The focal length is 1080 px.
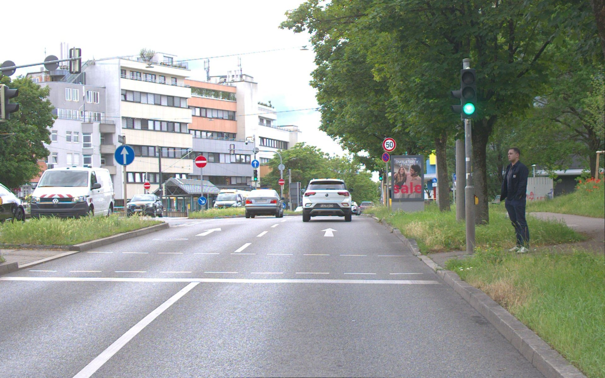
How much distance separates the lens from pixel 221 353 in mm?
9102

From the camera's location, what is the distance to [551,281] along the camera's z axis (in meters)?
12.0

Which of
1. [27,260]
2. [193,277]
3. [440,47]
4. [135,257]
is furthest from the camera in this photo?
[440,47]

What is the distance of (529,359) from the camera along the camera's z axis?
874 cm

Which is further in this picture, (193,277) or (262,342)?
(193,277)

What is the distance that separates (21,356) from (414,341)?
3.42 meters

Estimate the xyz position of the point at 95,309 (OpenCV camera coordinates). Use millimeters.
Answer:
(-2273, 1366, 11978)

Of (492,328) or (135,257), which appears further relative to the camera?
(135,257)

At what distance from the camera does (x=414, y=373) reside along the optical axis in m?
8.09

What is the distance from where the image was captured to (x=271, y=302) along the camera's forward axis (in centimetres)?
1260

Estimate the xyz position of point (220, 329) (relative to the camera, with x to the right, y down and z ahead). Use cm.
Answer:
(-77, 138, 1038)

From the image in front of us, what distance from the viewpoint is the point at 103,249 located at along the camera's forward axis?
2184 cm

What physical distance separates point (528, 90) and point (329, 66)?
47.9ft

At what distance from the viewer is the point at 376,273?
16.5m

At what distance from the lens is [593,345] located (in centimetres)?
795

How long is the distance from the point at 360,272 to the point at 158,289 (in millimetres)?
4003

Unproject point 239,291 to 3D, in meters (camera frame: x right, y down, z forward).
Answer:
(-0.78, 1.35, 13.86)

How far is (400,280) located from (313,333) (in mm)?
5468

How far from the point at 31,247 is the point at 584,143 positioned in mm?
31769

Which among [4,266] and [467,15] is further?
[467,15]

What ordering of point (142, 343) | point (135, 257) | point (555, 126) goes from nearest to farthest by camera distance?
point (142, 343) < point (135, 257) < point (555, 126)

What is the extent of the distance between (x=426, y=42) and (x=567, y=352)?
15.7 meters

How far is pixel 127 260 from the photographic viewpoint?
62.0ft
